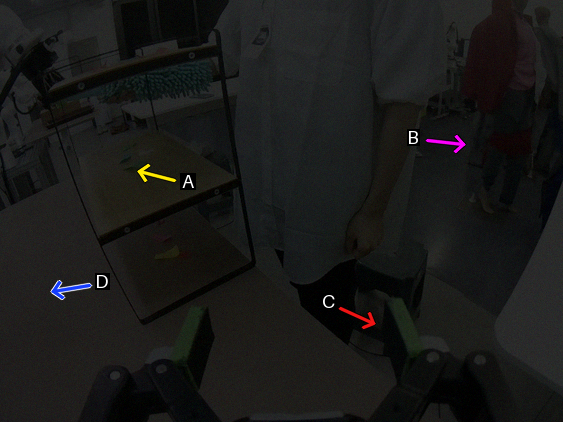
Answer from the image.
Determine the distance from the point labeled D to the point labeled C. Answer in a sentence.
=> The actual distance between the point labeled D and the point labeled C is close to 115.4 centimetres.
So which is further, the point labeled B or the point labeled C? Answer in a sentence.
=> Of the point labeled B and the point labeled C, the more remote from the camera is the point labeled B.
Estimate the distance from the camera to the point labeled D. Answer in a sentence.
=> From the viewpoint of this photo, the point labeled D is 49.6 centimetres away.
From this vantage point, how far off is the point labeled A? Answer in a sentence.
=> The point labeled A lies at roughly 50.4 centimetres from the camera.
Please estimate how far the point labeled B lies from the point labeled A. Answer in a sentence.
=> The point labeled B and the point labeled A are 335.7 centimetres apart.
